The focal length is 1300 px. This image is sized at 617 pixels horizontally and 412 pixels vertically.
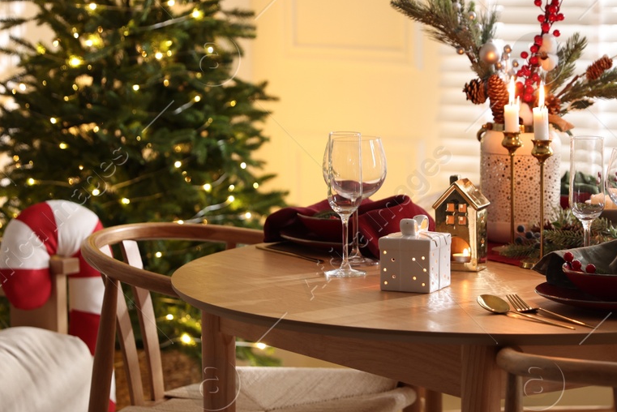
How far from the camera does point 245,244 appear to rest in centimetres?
282

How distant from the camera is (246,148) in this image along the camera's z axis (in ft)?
11.8

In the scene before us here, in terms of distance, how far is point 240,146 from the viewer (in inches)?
141

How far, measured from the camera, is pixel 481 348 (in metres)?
1.68

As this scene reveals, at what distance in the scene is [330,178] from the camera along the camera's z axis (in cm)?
209

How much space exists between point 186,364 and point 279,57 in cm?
131

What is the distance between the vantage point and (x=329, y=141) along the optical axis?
82.6 inches

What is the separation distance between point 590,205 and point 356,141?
1.25ft

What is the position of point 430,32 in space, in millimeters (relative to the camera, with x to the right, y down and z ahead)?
(220, -312, 2343)

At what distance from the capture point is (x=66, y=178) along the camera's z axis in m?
3.45

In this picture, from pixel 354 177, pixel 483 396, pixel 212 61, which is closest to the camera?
pixel 483 396

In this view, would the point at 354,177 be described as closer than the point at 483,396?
No

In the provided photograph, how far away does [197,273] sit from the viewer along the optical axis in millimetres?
2138

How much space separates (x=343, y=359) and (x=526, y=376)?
15.8 inches

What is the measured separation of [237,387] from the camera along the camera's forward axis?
95.8 inches

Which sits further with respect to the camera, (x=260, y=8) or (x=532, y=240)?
(x=260, y=8)

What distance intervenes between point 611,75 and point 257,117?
154 centimetres

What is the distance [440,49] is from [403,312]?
237cm

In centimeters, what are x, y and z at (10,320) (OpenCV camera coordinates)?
(-72, 28, 318)

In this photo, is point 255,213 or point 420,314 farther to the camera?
point 255,213

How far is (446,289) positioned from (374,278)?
140 millimetres

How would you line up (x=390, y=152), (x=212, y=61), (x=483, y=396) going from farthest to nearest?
(x=390, y=152), (x=212, y=61), (x=483, y=396)

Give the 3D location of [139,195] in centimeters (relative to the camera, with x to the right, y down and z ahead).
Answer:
(-45, -3, 349)
